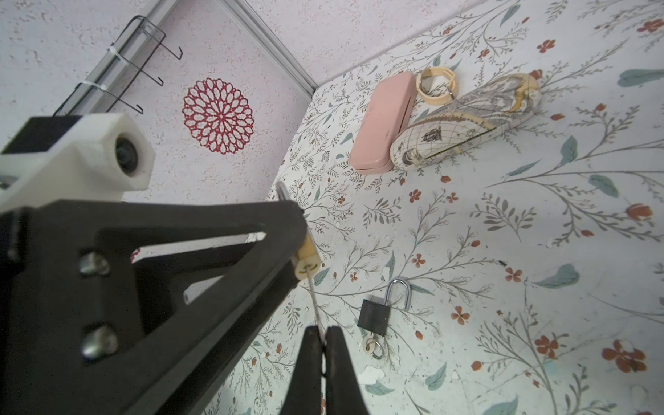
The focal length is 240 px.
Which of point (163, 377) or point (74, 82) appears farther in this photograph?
point (74, 82)

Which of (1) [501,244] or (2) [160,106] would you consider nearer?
(1) [501,244]

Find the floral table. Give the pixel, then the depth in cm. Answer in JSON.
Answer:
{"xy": [544, 254], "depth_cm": 20.4}

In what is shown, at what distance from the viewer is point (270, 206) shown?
3.68 inches

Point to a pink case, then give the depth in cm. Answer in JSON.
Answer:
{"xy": [381, 121], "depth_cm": 37.0}

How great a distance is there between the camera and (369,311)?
27.1cm

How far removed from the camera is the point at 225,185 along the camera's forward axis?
0.607 m

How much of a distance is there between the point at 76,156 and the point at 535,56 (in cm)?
41.9

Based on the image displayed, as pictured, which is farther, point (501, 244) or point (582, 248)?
point (501, 244)

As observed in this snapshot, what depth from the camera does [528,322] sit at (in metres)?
0.192

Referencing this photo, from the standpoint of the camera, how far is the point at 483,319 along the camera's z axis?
0.695 feet

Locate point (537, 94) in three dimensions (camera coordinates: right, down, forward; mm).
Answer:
(195, -101, 236)

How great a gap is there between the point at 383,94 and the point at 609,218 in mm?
303

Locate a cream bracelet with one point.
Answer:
(436,84)

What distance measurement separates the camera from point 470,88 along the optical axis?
328mm

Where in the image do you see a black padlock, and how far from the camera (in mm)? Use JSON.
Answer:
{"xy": [373, 317], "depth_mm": 264}

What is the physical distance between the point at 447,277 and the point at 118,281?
25.1 centimetres

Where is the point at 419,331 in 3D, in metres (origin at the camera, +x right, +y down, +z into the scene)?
(0.084, 0.112, 0.240)

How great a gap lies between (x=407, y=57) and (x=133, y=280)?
51.9 centimetres

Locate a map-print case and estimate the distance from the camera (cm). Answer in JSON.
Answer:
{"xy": [468, 118], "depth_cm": 26.3}

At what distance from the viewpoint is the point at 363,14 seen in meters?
0.514

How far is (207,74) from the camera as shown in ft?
1.858

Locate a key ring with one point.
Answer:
[373,353]
